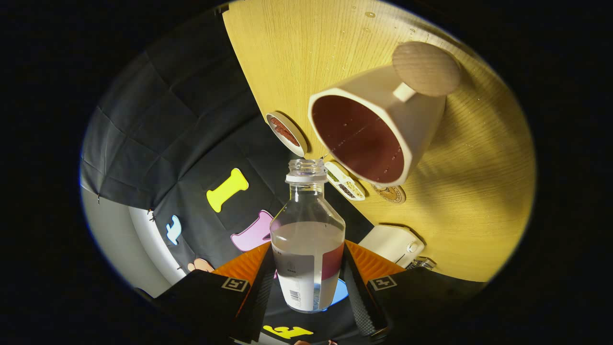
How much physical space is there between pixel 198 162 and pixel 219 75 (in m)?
0.699

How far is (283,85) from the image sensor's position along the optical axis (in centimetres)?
31.1

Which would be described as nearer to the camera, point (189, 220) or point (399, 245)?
point (399, 245)

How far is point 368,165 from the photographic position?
0.439 ft

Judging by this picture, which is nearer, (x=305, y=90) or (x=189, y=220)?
(x=305, y=90)

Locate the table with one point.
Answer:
[479, 191]

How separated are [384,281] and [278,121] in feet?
1.721

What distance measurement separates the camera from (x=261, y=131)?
0.911 metres

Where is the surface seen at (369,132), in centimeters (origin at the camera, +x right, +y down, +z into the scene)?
(5.8, -5.3, 14.4)

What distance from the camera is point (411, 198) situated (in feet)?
0.916

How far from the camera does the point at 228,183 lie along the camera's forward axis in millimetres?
827

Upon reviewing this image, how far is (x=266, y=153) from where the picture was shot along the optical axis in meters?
0.857

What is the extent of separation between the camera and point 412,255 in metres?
0.343

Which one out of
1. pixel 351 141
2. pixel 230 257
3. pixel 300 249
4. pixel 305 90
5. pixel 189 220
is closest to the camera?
pixel 300 249

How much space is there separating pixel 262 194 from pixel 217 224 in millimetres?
360

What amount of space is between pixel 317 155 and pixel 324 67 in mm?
386

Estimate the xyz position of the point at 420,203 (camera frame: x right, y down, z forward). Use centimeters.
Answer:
(22.5, 5.9, 26.5)

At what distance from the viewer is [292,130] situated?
1.486 ft

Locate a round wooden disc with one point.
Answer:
(426,68)
